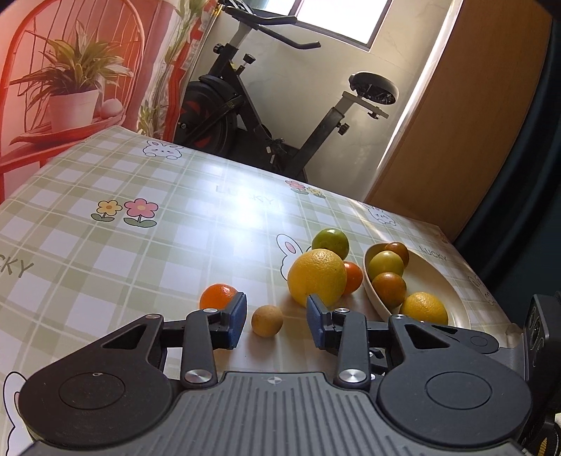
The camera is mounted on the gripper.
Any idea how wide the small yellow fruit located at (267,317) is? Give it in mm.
25 mm
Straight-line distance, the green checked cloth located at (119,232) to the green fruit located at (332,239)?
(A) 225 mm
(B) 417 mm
(A)
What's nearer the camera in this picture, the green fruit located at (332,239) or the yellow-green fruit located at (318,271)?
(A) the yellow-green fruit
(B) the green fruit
(A)
